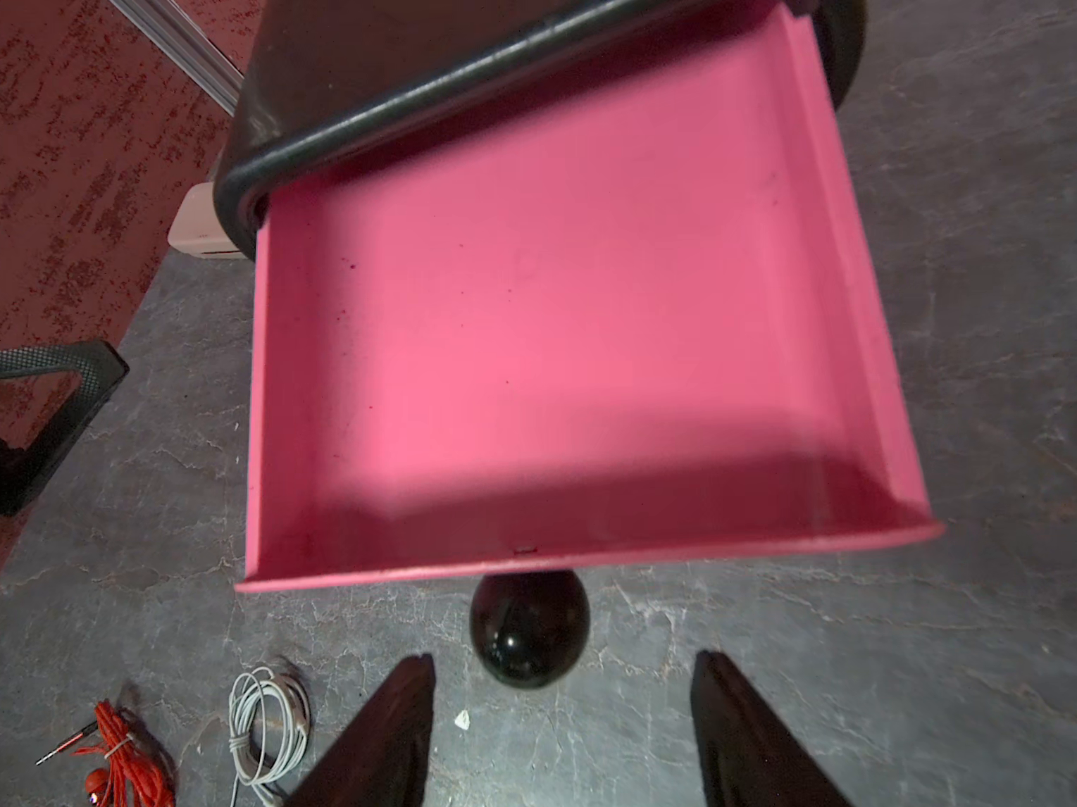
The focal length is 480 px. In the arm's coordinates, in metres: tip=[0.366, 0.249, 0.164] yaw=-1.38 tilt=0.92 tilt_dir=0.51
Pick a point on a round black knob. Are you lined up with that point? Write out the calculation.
Round black knob: pixel (530, 611)
Going straight down, the gripper lands at: (677, 652)
Offset right in the picture ≈ -0.010 m
Offset up in the picture ≈ 0.012 m
Picture right, in the arm's axes = (cos(yaw), sin(yaw)) = (cos(-1.38), sin(-1.38)) = (0.190, -0.982)
Picture up, in the arm's axes = (-sin(yaw), cos(yaw)) = (0.982, 0.190)
Move = offset right × picture right + offset up × picture up = -0.010 × (0.190, -0.982) + 0.012 × (0.982, 0.190) = (0.010, 0.012) m
New position = tip + move = (0.366, 0.249) + (0.010, 0.012) = (0.376, 0.261) m
Length of the move = √(0.010² + 0.012²) = 0.016 m
Lined up (within 0.02 m)? 0.016 < 0.02, so yes
